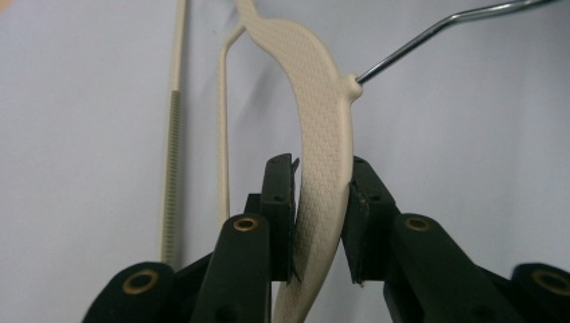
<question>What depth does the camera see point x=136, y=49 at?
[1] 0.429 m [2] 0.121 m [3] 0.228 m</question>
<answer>3</answer>
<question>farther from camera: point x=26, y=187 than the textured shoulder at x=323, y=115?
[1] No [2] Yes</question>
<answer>2</answer>
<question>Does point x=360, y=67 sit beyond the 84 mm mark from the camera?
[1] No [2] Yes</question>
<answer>2</answer>
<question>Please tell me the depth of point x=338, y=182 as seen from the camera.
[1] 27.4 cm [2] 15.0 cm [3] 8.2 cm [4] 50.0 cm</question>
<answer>3</answer>
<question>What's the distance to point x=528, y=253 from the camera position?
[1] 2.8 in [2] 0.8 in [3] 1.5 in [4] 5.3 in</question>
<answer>4</answer>
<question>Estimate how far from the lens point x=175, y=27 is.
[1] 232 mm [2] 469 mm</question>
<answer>1</answer>
